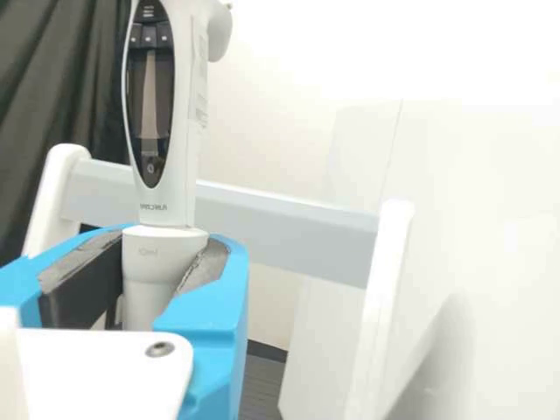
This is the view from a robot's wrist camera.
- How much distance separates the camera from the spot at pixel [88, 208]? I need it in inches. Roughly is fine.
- roughly 12 in
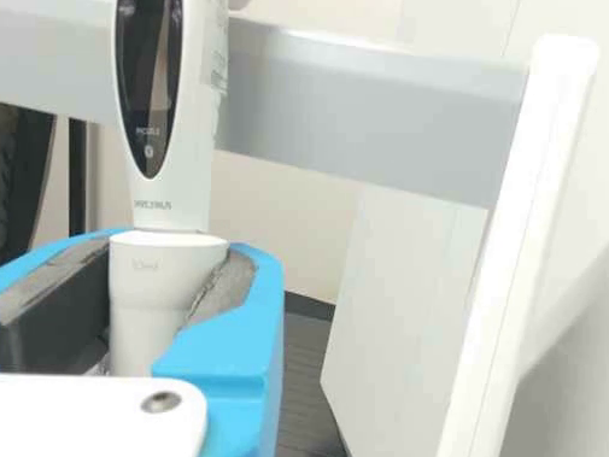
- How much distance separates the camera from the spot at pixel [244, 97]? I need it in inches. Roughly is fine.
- roughly 8 in
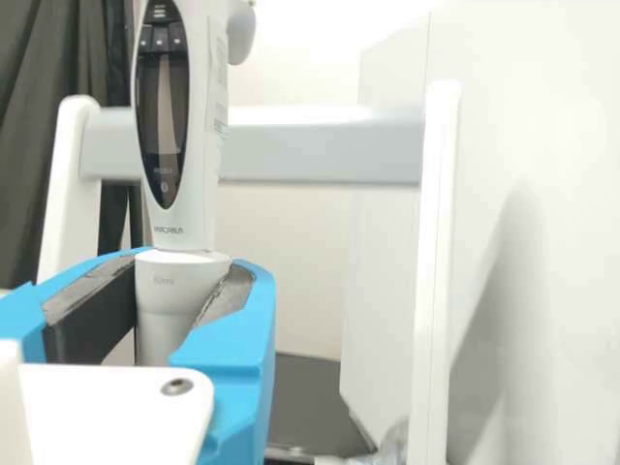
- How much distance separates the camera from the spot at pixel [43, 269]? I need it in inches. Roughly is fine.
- roughly 12 in
